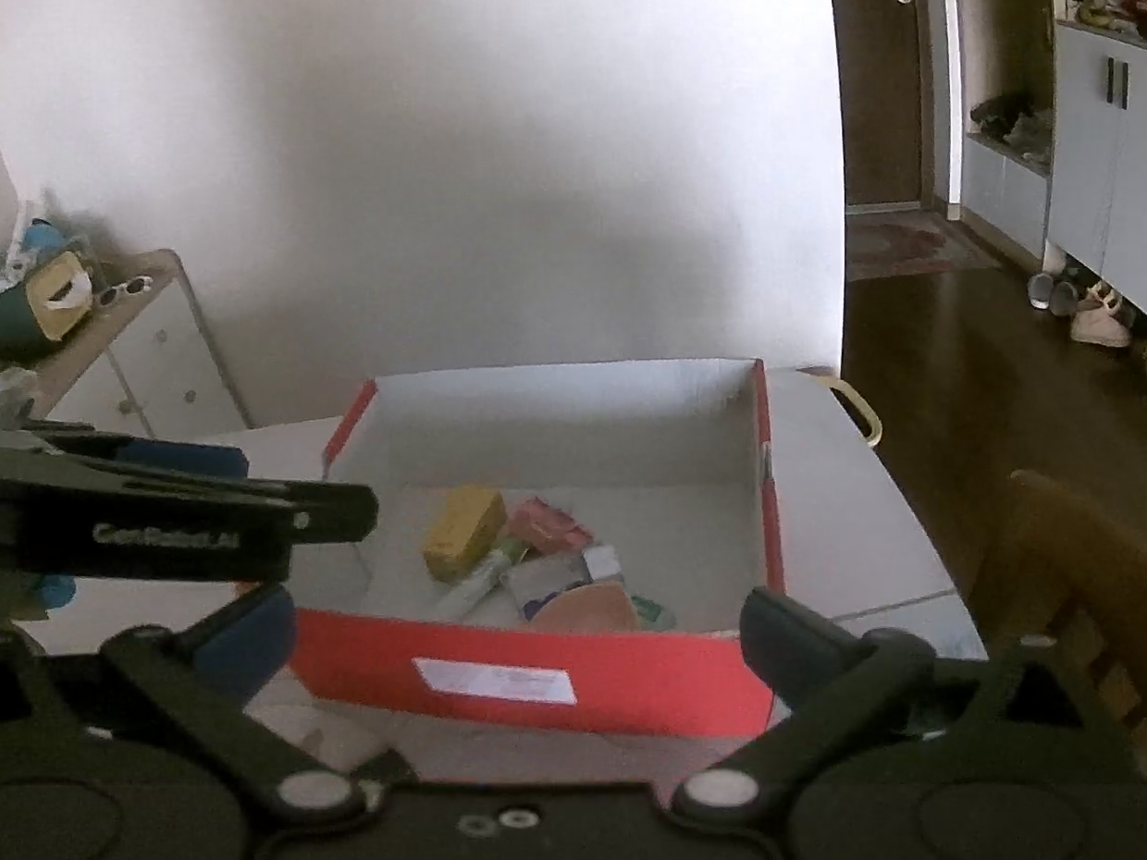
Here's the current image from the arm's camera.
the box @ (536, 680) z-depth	12.2 inches
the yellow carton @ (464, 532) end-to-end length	2.8 inches
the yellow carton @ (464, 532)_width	1.7 inches
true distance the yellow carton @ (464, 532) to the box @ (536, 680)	5.9 inches
